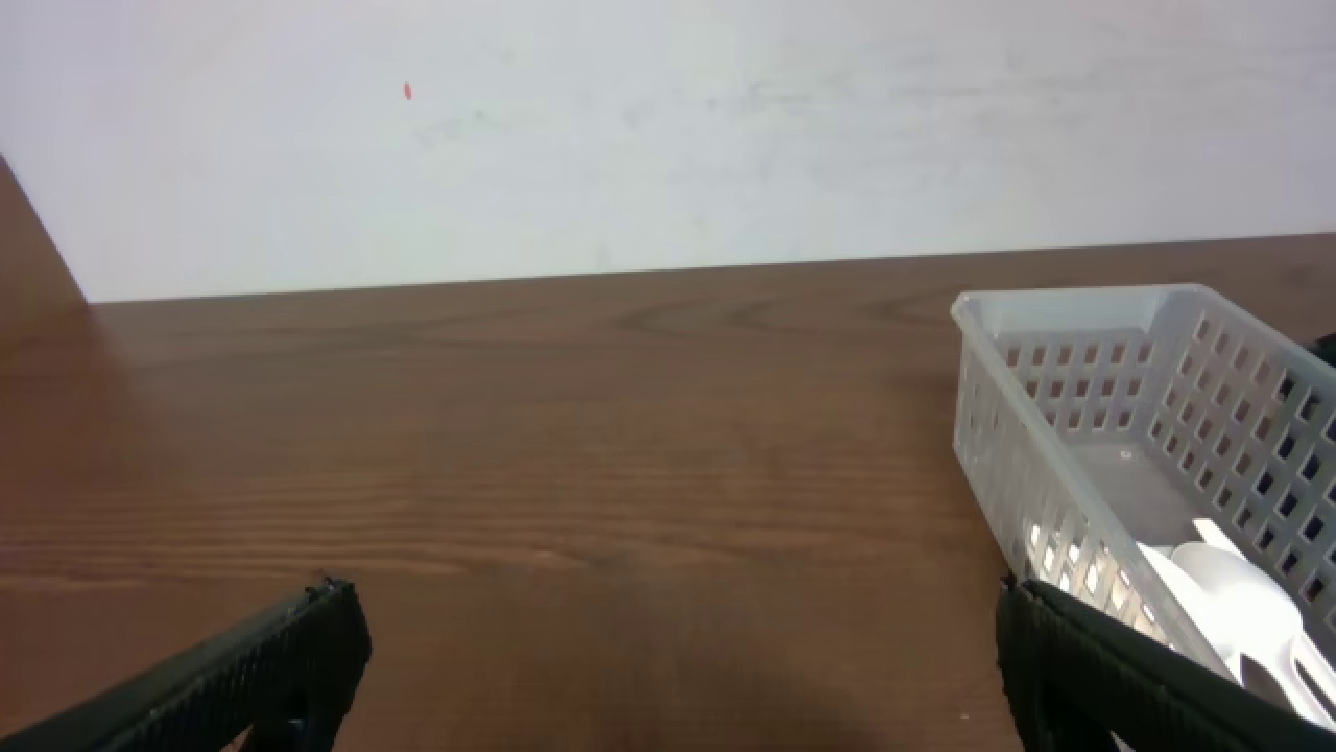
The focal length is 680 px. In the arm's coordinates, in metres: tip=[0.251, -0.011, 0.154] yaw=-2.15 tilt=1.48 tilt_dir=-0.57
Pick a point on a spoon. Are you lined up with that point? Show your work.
Spoon: pixel (1255, 604)
Going straight down, the gripper lands: below the picture
Gap right in the picture ≈ 0.221 m
Gap up in the picture ≈ 0.115 m
Picture right, in the arm's axes = (cos(yaw), sin(yaw)) = (cos(-2.15), sin(-2.15)) = (-0.547, -0.837)
Picture up, in the arm's axes = (-sin(yaw), cos(yaw)) = (0.837, -0.547)
Move = gap right × picture right + gap up × picture up = 0.221 × (-0.547, -0.837) + 0.115 × (0.837, -0.547) = (-0.025, -0.248) m
New position = tip + move = (0.251, -0.011) + (-0.025, -0.248) = (0.226, -0.259) m
Distance to move = √((-0.025)² + (-0.248)²) = 0.249 m
Lined up (within 0.02 m)? 0.249 ≥ 0.02, so no
